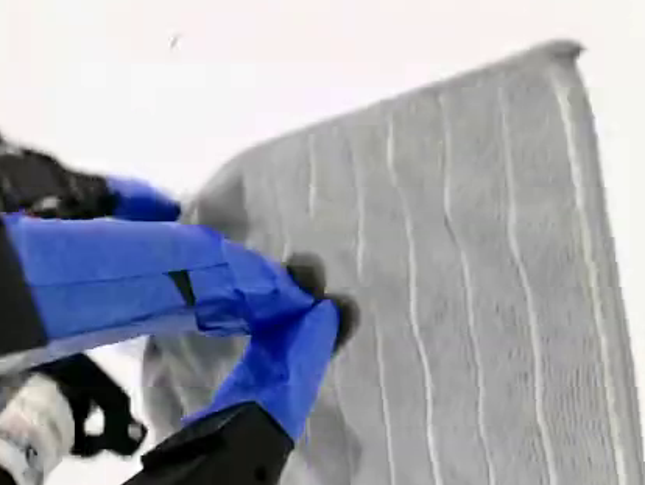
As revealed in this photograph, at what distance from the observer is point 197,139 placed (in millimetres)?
379

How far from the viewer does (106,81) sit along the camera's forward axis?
44.3cm

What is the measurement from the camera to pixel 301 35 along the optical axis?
31.7cm

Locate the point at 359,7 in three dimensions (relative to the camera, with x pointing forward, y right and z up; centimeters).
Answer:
(29.1, 1.5, 9.7)

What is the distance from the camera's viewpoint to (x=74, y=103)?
1.553 feet

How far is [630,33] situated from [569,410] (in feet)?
0.388

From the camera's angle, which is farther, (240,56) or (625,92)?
(240,56)

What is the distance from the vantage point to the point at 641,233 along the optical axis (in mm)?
209

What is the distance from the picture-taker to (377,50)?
0.935 feet

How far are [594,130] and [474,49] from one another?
0.201ft

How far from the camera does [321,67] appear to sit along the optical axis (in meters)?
0.309

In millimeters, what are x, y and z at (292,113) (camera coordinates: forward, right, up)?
(323, -14, 59)

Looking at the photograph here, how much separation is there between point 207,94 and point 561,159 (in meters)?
0.216

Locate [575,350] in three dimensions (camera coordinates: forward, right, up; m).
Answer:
(0.208, 0.077, -0.033)

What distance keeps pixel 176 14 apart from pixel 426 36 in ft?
0.570

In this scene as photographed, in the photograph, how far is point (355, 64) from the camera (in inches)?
11.57

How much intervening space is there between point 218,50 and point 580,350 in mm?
239

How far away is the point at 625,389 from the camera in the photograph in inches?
8.03

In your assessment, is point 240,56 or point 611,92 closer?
point 611,92

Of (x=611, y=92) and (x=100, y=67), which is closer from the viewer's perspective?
(x=611, y=92)

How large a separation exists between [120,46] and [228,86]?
4.31 inches
